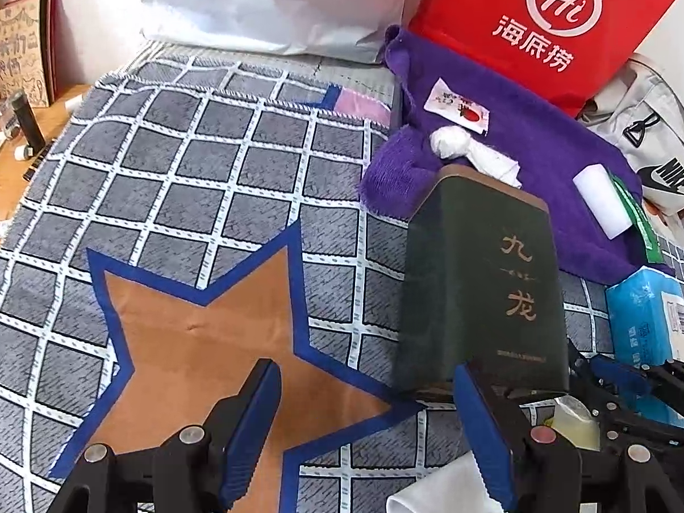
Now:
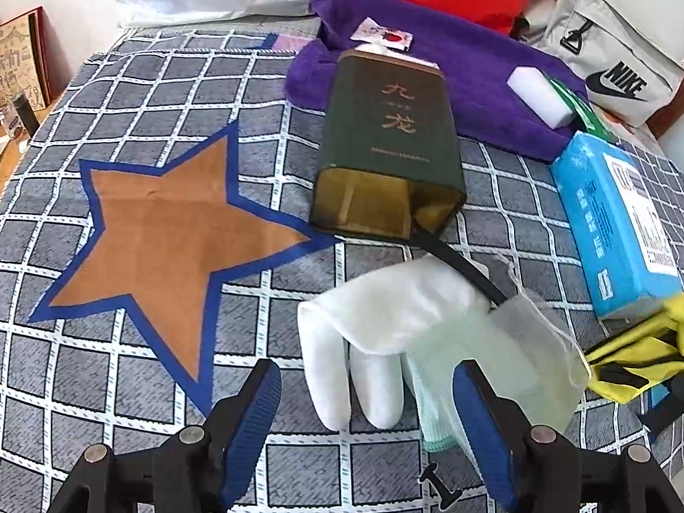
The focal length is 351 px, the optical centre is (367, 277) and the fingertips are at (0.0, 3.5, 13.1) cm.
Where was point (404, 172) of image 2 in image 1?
[524, 379]
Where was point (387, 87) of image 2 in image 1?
[505, 241]
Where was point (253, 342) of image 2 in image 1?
out of view
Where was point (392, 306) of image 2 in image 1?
[478, 494]
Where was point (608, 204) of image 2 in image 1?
[657, 351]
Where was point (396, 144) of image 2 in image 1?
[519, 338]
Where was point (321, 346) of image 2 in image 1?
out of view
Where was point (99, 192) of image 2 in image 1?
[119, 309]
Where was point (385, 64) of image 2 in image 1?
[493, 192]
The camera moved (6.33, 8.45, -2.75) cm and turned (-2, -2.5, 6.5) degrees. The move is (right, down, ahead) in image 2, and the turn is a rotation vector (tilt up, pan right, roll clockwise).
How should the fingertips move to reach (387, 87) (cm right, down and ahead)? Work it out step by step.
In image 1: (505, 241)
Lens distortion: noticeable, but triangulation still works here
Without the rotation = (505, 241) rotated by (2, 2.5, -6.5) degrees = (518, 211)
Parallax in x = 518 − 387 = 131 px
Pixels from centre = 518 − 367 = 151 px
Depth = (focal length × move right − pixels from centre × move ahead) ÷ parallax = (351 × 6.33 − 151 × (-2.75)) ÷ 131 = (2221.83 − (-415.25)) ÷ 131 = 2637.08 ÷ 131 = 20.1 cm
Right of the camera ≈ 1.3 cm
Down from the camera ≈ -12.2 cm
Offset = (right, down, depth) − fingertips = (1.3, -12.2, 20.1) − (0.0, 3.5, 13.1) = (1.3, -15.7, 7.0) cm
Between the fingers? no
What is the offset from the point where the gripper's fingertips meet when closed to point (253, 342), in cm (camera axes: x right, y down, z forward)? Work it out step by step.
In image 1: out of view, so can't triangulate
Estimated depth ≈ 17.3 cm
Right of the camera ≈ -5.9 cm
Down from the camera ≈ 3.4 cm
Offset = (right, down, depth) − fingertips = (-5.9, 3.4, 17.3) − (0.0, 3.5, 13.1) = (-5.9, -0.1, 4.2) cm
Between the fingers? no
